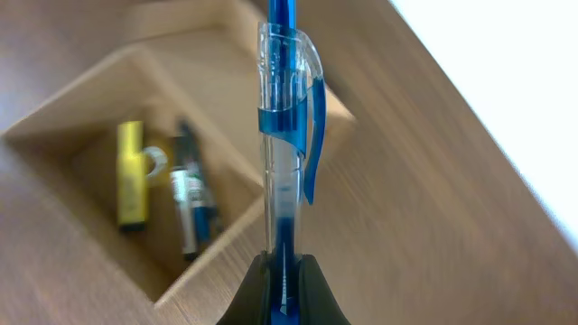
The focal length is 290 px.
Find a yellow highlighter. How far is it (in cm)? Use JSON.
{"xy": [131, 159], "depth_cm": 31.4}
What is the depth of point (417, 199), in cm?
40.0
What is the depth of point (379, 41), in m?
0.434
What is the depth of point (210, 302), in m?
0.332
